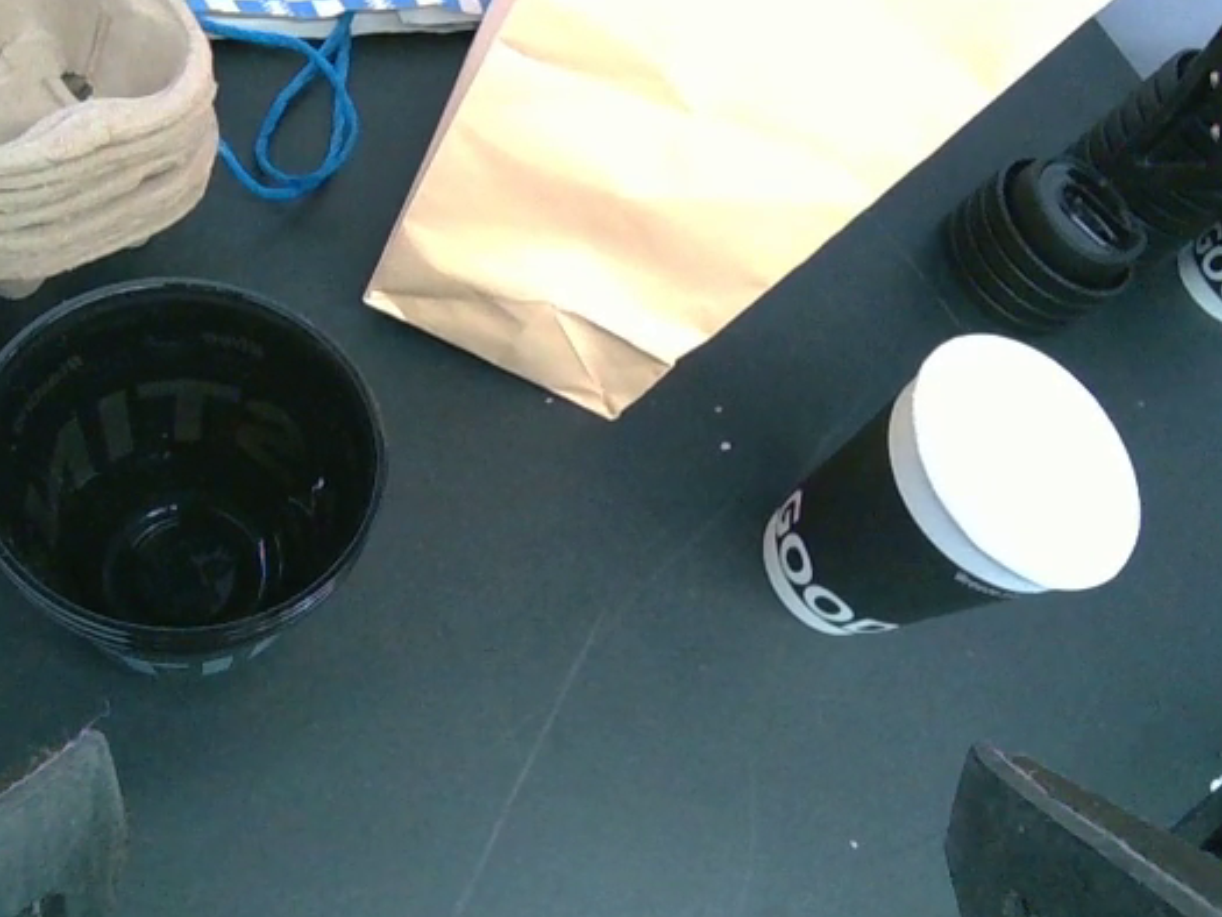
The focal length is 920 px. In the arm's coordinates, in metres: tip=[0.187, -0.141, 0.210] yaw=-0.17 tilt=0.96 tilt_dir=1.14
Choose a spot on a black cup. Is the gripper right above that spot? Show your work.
Black cup: pixel (175, 448)
Where the gripper would land: (304, 886)
Gap right in the image ≈ -0.056 m
Gap up in the image ≈ 0.116 m
Image right, in the arm's axes = (cos(yaw), sin(yaw)) = (cos(-0.17), sin(-0.17)) = (0.986, -0.169)
Image up, in the arm's axes = (-sin(yaw), cos(yaw)) = (0.169, 0.986)
Move = gap right × image right + gap up × image up = -0.056 × (0.986, -0.169) + 0.116 × (0.169, 0.986) = (-0.036, 0.124) m
New position = tip + move = (0.187, -0.141) + (-0.036, 0.124) = (0.151, -0.017) m
Length of the move = √((-0.036)² + 0.124²) = 0.129 m
Lined up (within 0.02 m)? 0.129 ≥ 0.02, so no
